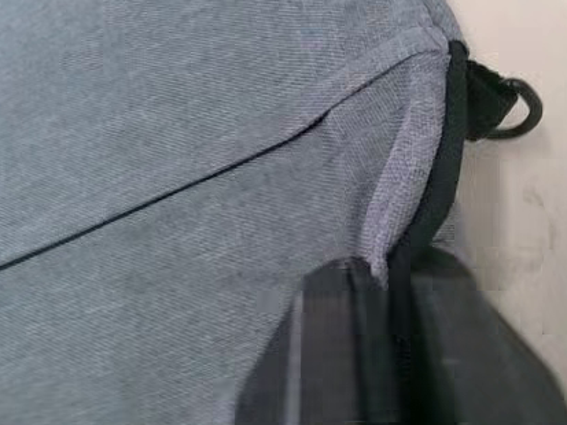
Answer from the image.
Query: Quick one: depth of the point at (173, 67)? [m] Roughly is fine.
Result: 0.14 m
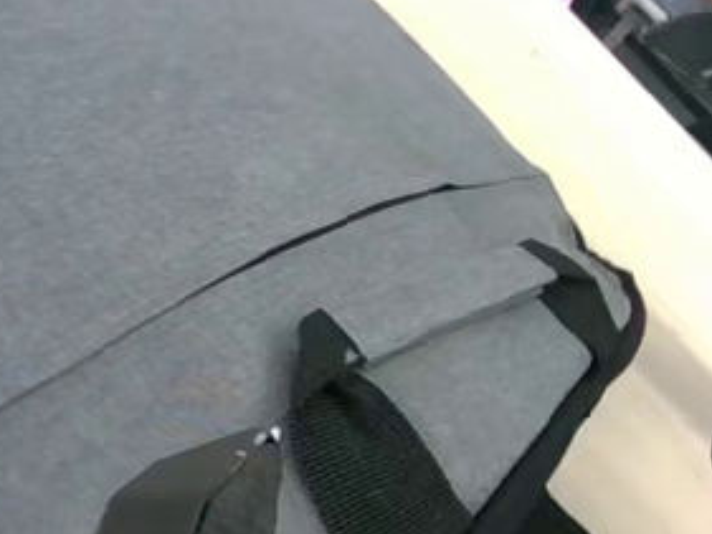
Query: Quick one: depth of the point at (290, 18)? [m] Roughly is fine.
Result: 0.39 m
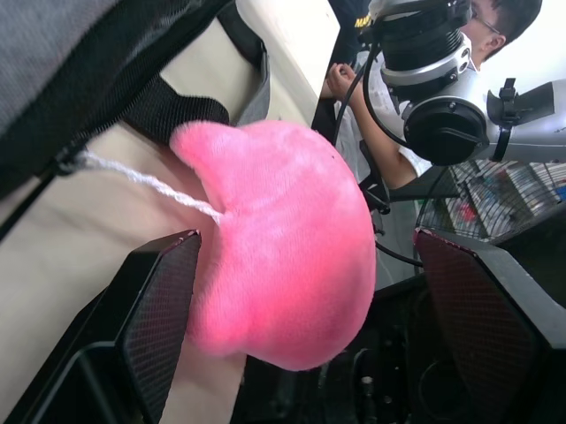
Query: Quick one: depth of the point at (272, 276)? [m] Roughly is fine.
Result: 0.10 m
